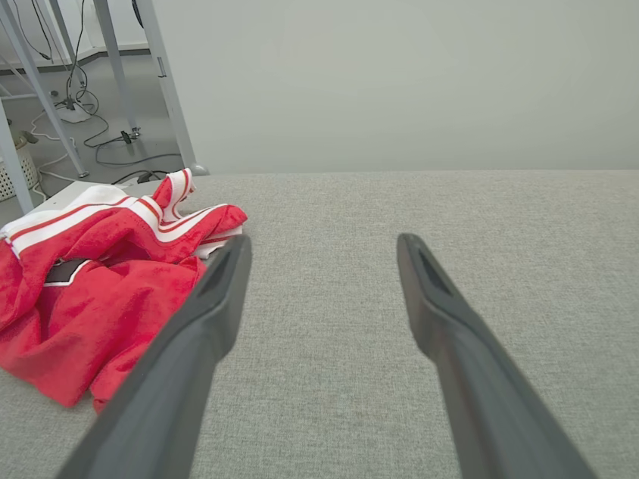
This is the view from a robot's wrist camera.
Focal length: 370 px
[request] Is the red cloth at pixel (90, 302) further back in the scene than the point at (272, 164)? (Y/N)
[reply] N.
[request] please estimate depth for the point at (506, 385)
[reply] About 0.063 m.
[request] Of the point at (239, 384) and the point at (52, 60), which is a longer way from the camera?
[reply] The point at (52, 60).
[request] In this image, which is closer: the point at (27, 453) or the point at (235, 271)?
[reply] The point at (235, 271).
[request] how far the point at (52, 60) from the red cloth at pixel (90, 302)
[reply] About 2.810 m.
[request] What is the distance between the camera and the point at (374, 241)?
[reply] About 0.341 m.
